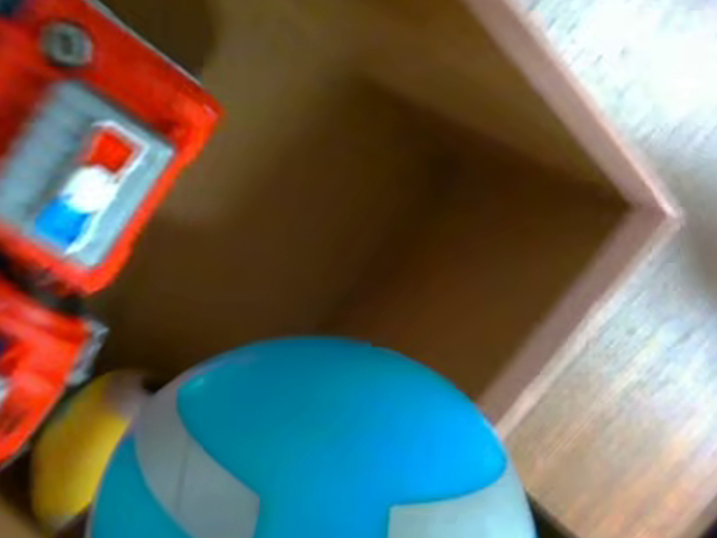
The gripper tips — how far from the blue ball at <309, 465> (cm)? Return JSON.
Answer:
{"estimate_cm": 3}
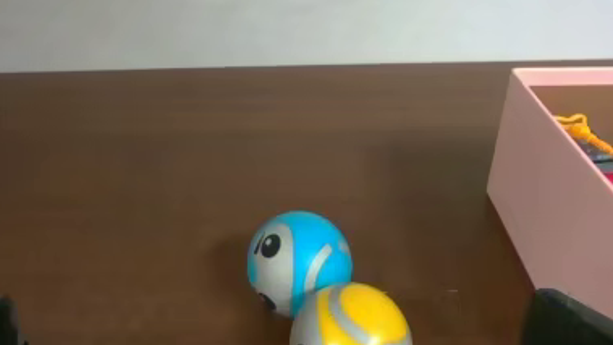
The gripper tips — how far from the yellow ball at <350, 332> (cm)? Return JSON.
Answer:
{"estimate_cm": 15}
